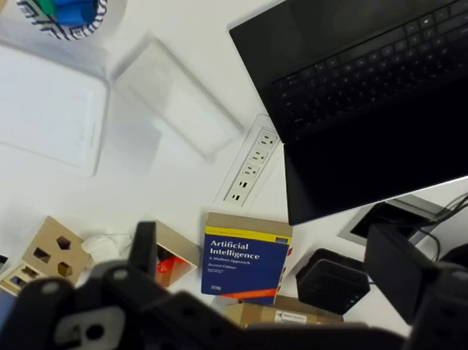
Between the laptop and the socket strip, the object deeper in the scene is the socket strip.
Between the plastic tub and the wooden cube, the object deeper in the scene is the wooden cube.
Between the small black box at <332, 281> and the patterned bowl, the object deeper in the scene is the small black box.
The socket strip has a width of 7.4 cm.
